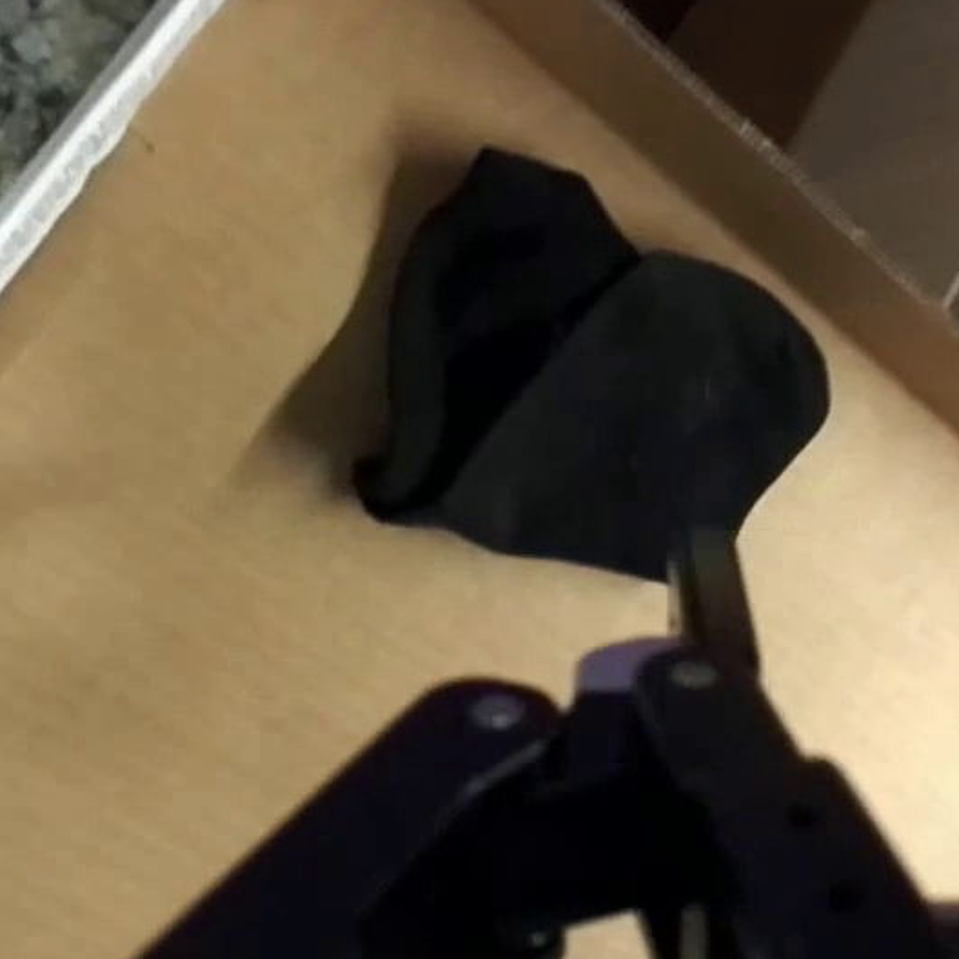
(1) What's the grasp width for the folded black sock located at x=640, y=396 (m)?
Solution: 0.082 m
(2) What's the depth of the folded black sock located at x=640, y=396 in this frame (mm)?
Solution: 340 mm
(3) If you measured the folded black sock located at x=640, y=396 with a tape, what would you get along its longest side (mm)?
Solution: 120 mm
